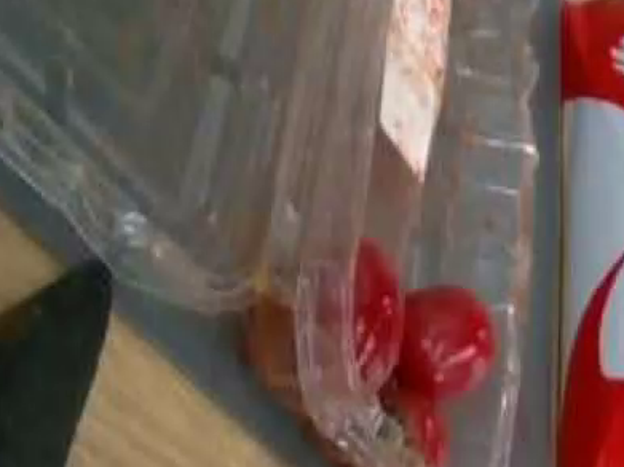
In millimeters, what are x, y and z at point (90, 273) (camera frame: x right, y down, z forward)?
(-33, 5, 118)

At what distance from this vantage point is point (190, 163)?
0.15m

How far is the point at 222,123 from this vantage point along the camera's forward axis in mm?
159

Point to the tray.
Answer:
(348, 125)

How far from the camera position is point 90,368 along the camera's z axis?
0.380 feet

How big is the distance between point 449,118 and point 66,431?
152mm

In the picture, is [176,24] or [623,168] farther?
[623,168]

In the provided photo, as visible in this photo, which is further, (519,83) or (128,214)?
(519,83)

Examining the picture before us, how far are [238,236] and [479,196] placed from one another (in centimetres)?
9.3

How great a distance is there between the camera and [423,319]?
0.630ft

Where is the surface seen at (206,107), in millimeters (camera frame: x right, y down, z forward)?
(-20, -18, 155)

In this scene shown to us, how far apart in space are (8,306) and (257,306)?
63 mm

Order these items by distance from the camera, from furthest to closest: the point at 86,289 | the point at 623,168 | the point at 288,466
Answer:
the point at 623,168, the point at 288,466, the point at 86,289

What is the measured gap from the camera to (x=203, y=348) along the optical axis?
0.15 metres

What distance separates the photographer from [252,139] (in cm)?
16.7

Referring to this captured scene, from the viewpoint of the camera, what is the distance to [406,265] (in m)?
0.20

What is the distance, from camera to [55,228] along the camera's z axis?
0.394 ft

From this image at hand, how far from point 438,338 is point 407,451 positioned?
4.2 centimetres
